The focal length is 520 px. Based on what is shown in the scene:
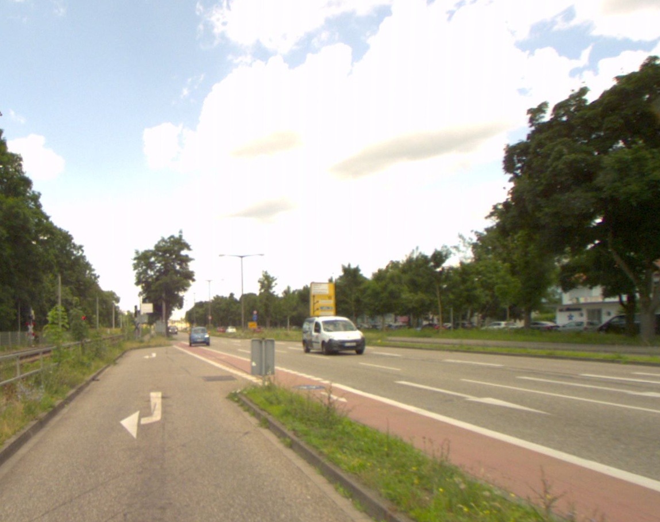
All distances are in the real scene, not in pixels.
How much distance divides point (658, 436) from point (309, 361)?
13.7 metres

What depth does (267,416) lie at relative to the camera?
8086 millimetres

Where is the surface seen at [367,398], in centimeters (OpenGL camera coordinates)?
(66, -281, -1115)

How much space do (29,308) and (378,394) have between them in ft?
139

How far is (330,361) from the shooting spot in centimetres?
2087

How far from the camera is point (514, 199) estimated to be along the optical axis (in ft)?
113

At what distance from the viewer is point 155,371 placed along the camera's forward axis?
18148mm

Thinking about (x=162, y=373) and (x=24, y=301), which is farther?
(x=24, y=301)

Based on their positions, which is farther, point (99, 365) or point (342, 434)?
point (99, 365)

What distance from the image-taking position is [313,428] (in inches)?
281

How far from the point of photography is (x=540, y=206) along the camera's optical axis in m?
31.5

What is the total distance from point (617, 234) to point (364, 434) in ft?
95.4

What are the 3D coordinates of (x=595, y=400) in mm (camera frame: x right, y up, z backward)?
(4548, -2637, -11186)

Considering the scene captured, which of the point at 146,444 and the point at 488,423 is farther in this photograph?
the point at 488,423

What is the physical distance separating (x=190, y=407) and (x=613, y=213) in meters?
26.2

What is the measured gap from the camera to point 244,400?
32.3 feet

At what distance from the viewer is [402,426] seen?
8.38 meters

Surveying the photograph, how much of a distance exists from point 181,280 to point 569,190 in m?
39.4

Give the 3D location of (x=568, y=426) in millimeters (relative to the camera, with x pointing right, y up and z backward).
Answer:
(3205, -2422, -8591)

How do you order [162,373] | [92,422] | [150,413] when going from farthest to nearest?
[162,373], [150,413], [92,422]

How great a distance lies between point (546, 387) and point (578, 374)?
9.73ft

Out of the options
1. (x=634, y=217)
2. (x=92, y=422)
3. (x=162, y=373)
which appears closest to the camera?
(x=92, y=422)

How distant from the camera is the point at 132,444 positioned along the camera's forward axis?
266 inches
